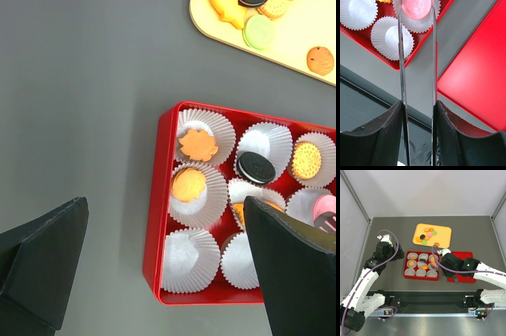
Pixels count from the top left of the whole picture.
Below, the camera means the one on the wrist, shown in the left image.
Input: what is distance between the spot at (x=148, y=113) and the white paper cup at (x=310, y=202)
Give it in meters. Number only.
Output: 0.231
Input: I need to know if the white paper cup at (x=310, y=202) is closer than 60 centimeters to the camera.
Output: yes
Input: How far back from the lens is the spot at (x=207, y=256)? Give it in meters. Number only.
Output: 0.312
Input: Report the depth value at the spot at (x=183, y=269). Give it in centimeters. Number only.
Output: 31.7
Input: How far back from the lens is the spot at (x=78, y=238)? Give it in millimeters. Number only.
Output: 134
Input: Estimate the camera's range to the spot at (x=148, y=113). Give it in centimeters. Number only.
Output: 31.5
